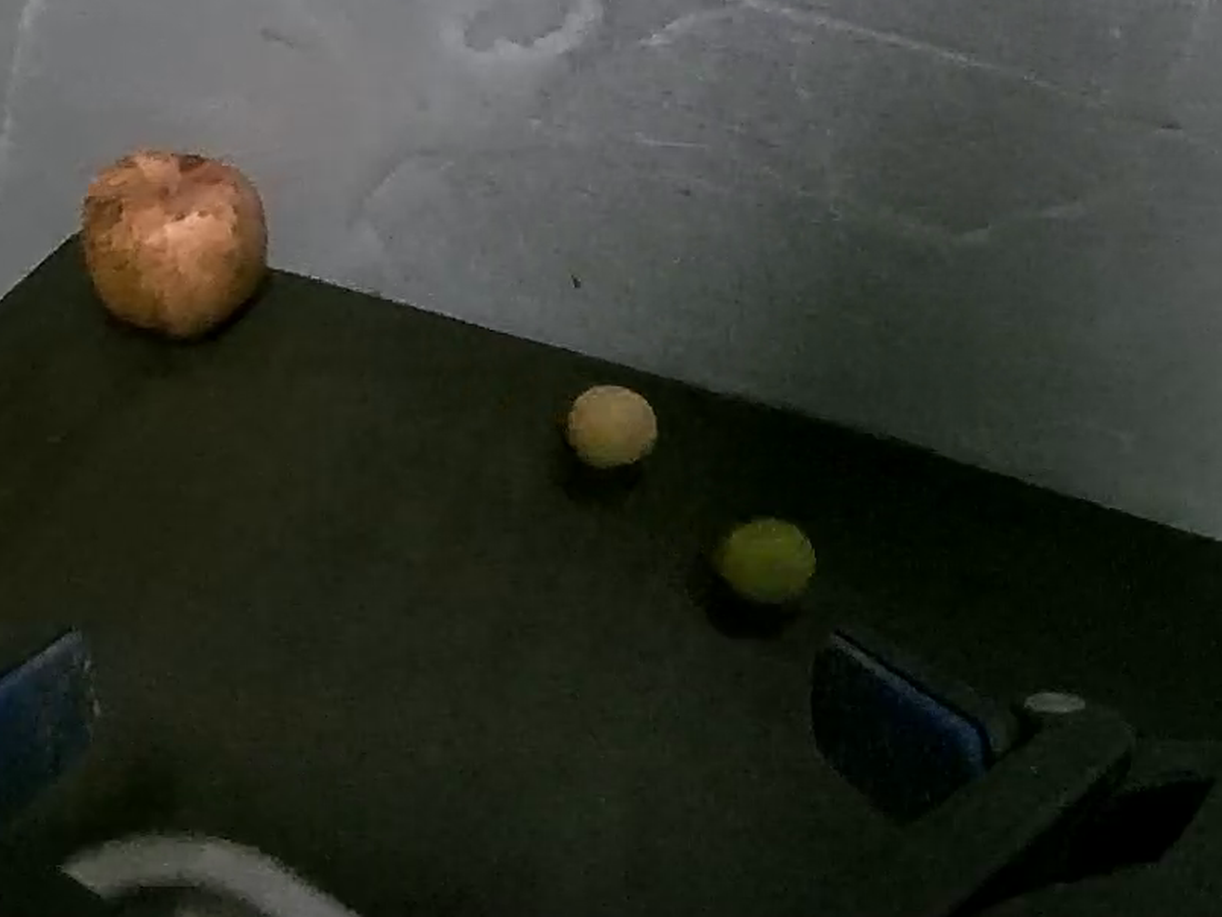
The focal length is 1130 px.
Hit the reddish-brown apple located at (172, 265) from its right side, as seen in the image: would it move toward the picture's middle?
A) yes
B) no
Answer:
B)
The left gripper takes the small green round fruit located at (768, 563) and the right gripper takes the reddish-brown apple located at (172, 265), both held across their width. Which gripper is opened further, left arm or right arm?
A) left arm
B) right arm
Answer:
B)
If you counted objects on each side of the photo's vertical midline, which side's count, right or left, would leave out the reddish-brown apple located at (172, 265)?
A) right
B) left
Answer:
A)
In the sentence 'the small green round fruit located at (768, 563) is ___ than the reddish-brown apple located at (172, 265)', which word makes the sentence true, smaller or bigger?
A) bigger
B) smaller
Answer:
B)
